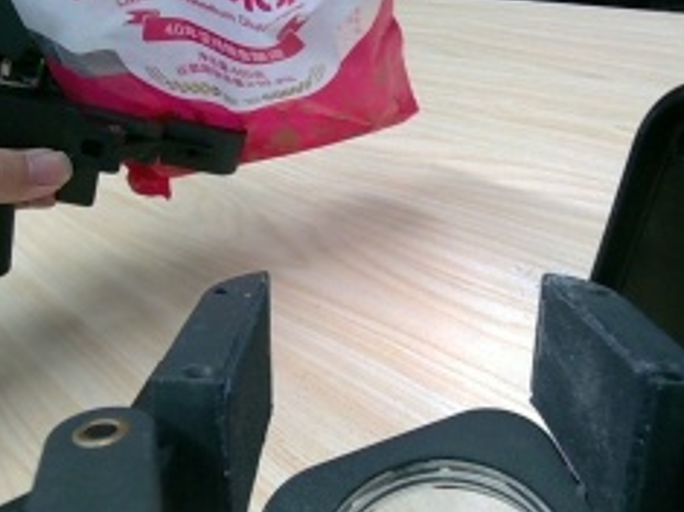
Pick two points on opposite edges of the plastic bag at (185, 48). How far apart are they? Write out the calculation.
Actual size ~ 14.9 cm
Endpoints: (42, 48), (400, 48)
Size in pixels = 400 - 42 = 358 px
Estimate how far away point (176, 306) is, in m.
0.34
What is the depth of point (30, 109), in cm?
25.5
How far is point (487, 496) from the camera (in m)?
0.15
